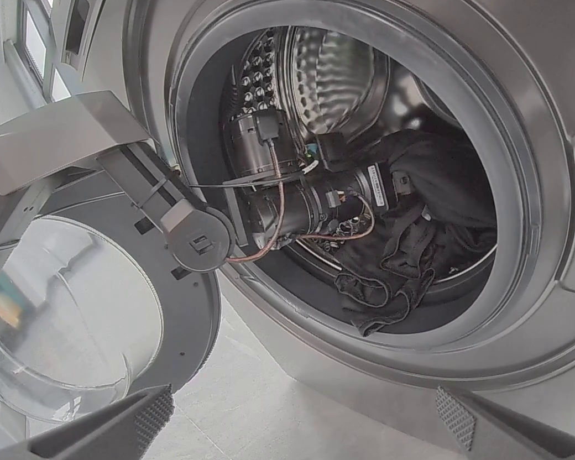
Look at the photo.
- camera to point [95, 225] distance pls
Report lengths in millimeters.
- 313 millimeters, roughly.
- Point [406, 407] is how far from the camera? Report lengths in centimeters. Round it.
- Somewhere near 34 centimeters.
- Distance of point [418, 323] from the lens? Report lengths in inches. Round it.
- 10 inches.
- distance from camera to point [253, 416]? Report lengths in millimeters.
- Point [253, 416] sits about 593 millimeters away.
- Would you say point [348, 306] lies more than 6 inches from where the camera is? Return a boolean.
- True
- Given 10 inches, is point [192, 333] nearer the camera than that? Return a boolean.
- False
